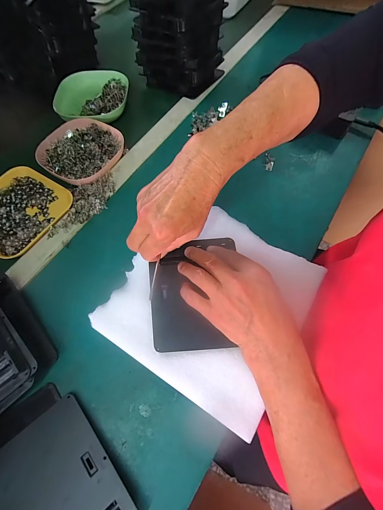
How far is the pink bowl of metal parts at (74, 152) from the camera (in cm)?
41.5
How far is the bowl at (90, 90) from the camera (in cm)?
48.4
